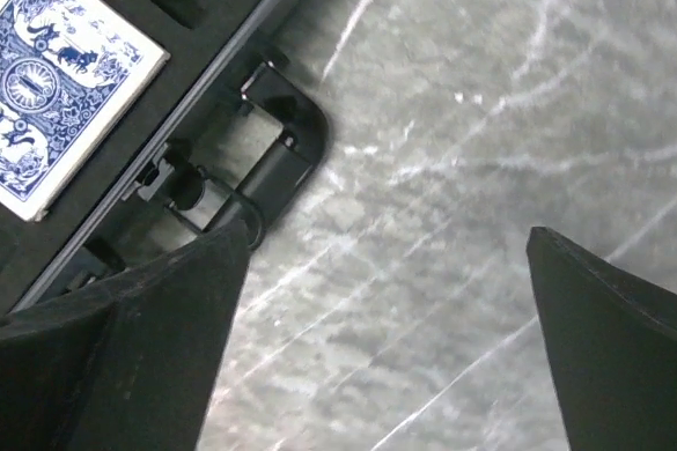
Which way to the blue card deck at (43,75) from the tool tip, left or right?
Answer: left
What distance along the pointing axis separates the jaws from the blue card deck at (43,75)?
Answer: approx. 7.8 centimeters
